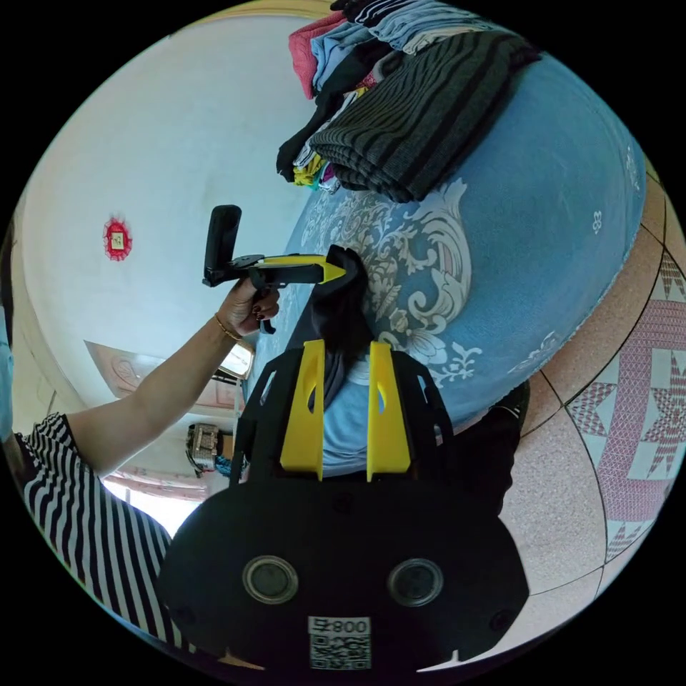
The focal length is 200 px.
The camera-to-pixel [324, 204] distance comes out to 61.0 cm.
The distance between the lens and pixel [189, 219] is 80.6 cm.
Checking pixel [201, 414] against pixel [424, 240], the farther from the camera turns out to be pixel [201, 414].
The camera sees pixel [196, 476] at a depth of 247.0 cm.
